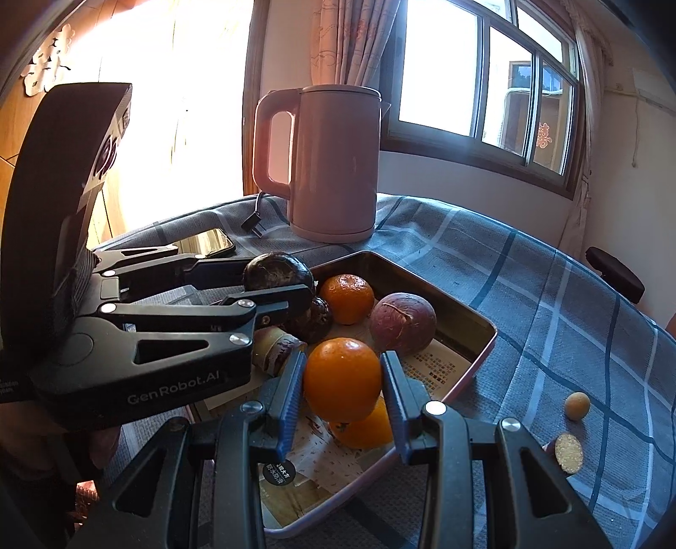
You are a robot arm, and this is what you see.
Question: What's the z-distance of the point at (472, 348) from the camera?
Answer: 19.1 centimetres

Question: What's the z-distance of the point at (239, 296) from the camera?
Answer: 11.3 centimetres

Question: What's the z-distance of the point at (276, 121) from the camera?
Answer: 79.9 centimetres

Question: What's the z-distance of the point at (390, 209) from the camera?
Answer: 44.4 centimetres

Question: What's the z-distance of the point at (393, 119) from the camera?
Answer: 96.5 centimetres

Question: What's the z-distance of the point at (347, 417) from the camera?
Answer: 10.2 centimetres

